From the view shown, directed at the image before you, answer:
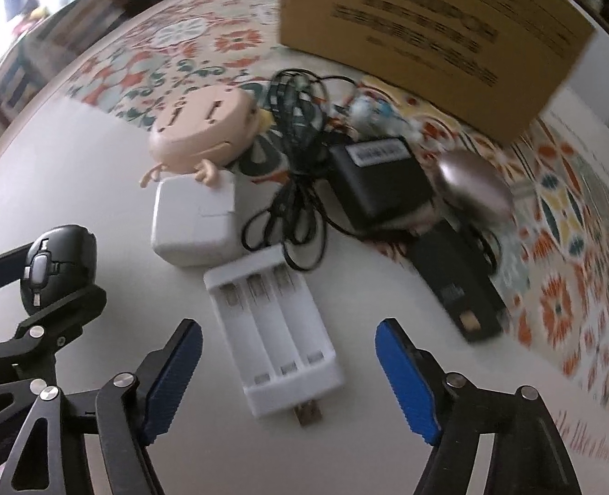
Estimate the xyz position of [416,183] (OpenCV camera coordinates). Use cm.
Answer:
(6.0, -3.4, 14.0)

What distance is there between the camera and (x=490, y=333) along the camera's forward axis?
119 mm

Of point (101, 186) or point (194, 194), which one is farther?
point (101, 186)

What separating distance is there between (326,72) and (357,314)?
19.5 cm

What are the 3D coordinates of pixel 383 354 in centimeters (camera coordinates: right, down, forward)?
(3.1, 4.0, 9.9)

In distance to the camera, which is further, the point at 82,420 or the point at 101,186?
the point at 101,186

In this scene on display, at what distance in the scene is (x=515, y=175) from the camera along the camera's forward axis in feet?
0.615

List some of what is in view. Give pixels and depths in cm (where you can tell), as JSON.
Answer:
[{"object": "black adapter", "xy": [380, 181], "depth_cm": 13.5}, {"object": "white power adapter", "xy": [194, 227], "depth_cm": 12.4}, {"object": "black cable coil", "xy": [297, 130]}, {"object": "white battery charger", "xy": [277, 335], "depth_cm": 13.2}, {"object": "brown cardboard box", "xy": [426, 20]}]

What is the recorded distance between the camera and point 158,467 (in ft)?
0.341

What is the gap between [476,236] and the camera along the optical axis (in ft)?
0.494

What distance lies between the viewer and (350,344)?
0.450ft

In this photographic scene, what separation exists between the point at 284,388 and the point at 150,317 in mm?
81

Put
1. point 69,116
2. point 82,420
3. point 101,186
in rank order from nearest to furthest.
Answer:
point 82,420 → point 101,186 → point 69,116

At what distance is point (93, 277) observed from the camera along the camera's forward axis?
11.6 centimetres

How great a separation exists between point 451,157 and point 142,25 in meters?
0.410

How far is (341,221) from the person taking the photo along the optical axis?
0.160m

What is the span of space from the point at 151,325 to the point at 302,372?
3.31 inches

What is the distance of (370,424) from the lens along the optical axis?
0.403ft
